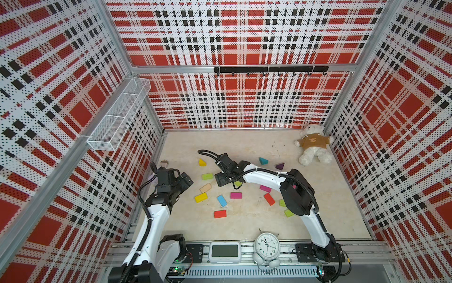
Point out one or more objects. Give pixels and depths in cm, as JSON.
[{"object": "teal triangle block", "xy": [263, 161], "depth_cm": 104.7}, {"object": "yellow rectangular block", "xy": [201, 197], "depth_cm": 91.4}, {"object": "magenta block", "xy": [233, 195], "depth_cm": 91.9}, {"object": "white wire mesh basket", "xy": [106, 137], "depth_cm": 69.3}, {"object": "natural wood rectangular block", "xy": [206, 188], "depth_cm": 94.7}, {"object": "blue rectangular block", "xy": [222, 201], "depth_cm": 90.3}]
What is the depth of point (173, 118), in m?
1.213
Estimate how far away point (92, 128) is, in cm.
65.2
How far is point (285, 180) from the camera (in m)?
0.556
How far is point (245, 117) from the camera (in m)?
1.237
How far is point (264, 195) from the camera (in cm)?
92.0
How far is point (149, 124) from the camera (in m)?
1.145
